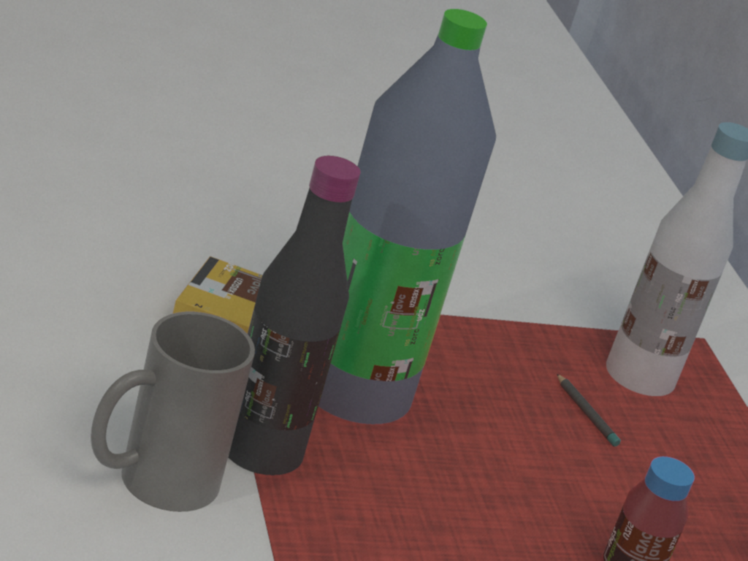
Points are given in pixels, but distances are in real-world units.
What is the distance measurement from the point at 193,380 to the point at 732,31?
1271 mm

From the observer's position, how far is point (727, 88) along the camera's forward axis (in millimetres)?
2147

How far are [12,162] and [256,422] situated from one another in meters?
0.42

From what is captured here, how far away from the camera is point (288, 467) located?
118.8 centimetres

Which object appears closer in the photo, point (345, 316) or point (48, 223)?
point (345, 316)

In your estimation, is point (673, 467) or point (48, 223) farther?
point (48, 223)

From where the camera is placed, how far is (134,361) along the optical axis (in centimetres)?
126.0

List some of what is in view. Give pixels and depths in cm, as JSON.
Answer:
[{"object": "mug", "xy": [180, 411], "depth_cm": 108.7}]

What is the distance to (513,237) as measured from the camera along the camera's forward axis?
5.145 ft

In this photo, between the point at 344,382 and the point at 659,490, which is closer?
the point at 659,490

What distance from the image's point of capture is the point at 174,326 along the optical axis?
3.675 feet

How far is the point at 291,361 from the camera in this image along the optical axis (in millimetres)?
1133

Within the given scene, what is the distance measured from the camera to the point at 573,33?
253.5 cm

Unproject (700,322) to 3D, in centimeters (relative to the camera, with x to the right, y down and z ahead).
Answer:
(26.3, 3.4, 137.1)

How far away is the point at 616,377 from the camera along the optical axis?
139.9 centimetres

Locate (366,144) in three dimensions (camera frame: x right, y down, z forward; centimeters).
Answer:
(-0.5, -9.4, 118.1)

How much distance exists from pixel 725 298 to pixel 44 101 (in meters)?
0.65

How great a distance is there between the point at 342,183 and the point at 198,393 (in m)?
0.16
